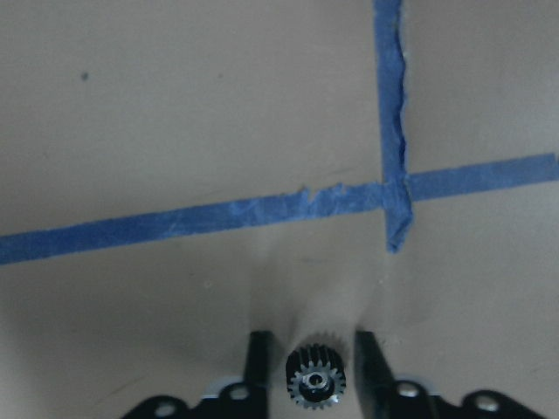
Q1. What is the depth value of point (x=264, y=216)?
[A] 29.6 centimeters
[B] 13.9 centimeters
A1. [B] 13.9 centimeters

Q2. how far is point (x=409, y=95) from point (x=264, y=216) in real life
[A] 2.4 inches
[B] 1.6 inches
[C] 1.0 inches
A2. [A] 2.4 inches

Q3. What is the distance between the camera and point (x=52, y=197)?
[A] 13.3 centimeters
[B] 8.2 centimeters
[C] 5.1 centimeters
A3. [A] 13.3 centimeters

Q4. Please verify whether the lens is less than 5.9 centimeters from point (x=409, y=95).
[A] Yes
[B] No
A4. [B] No

